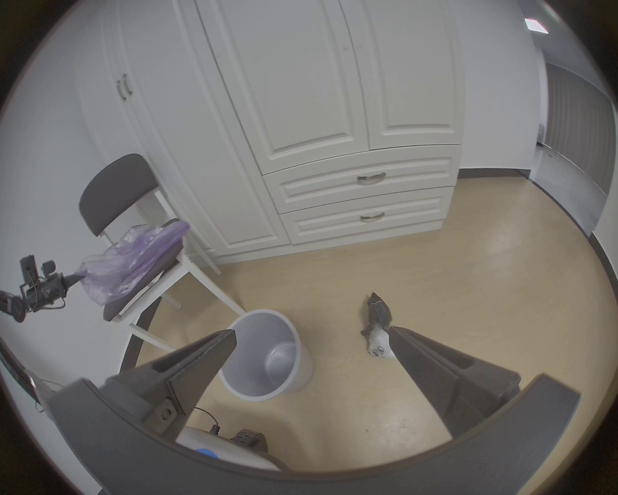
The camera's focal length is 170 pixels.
Need depth of point (360, 171) from the camera. Roughly is fine.
Answer: Somewhere near 56 cm.
From point (344, 165), how far is point (360, 171)? Roughly is fine.
Answer: Straight line: 6 cm.
Check whether the distance from the camera to point (355, 281) is below 40 cm. Answer yes or no.
Answer: No
